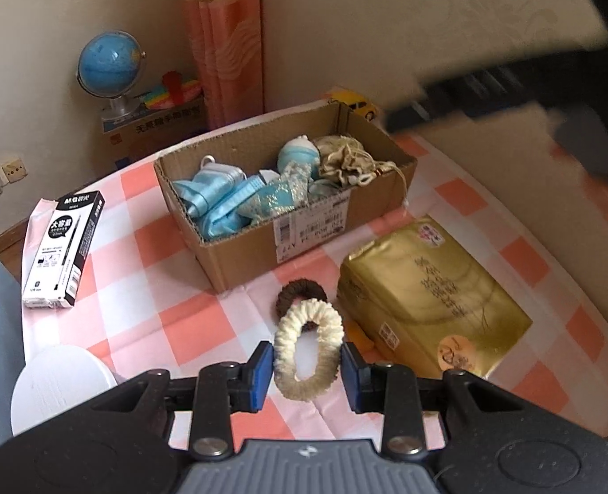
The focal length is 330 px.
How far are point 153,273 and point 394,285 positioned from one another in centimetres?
22.1

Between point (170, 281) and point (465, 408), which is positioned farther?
point (170, 281)

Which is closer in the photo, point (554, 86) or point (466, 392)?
point (466, 392)

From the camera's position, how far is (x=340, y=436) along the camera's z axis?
0.688 feet

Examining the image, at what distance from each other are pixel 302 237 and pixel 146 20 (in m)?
1.050

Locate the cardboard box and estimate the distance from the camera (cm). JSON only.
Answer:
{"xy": [241, 257], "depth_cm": 25.8}

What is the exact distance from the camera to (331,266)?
0.998 ft

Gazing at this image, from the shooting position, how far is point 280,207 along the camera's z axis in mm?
282

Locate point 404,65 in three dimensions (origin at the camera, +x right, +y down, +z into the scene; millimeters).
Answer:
(147, -273, 424)

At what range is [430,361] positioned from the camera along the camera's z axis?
190 mm

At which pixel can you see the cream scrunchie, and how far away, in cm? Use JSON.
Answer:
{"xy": [308, 354], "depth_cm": 25.0}

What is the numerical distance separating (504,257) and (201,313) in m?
0.313

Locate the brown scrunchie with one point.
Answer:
(298, 295)

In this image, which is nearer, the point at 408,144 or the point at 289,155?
the point at 289,155

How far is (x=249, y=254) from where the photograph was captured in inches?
10.19

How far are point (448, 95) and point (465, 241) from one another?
0.231 m

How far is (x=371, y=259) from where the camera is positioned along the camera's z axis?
0.774 feet

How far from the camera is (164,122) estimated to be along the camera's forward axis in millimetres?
893

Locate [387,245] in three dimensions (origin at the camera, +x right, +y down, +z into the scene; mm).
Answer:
(63, -2, 244)

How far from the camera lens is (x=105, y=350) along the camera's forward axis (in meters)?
0.245
